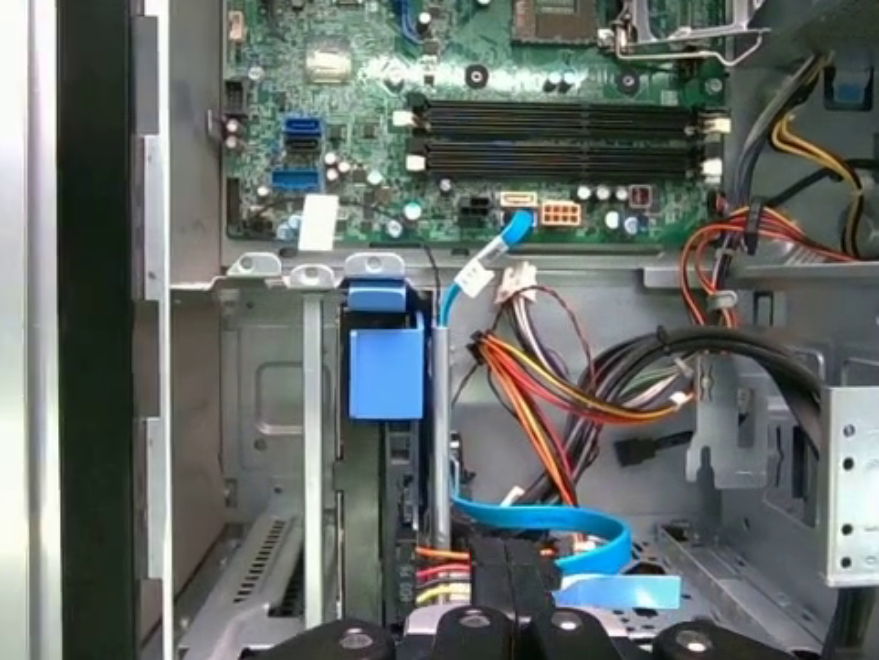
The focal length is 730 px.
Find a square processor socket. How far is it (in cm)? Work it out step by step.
Position in the image: (556, 11)
Endpoints: (514, 1), (596, 1)
Span in pixels = 596 - 514 = 82 px
Real span ≈ 4.0 cm
Distance = focal length · real span / span in pixels = 730 · 4.0 / 82 = 35.6 cm
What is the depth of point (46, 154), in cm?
35.5
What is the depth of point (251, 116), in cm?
34.2
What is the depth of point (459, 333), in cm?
35.9
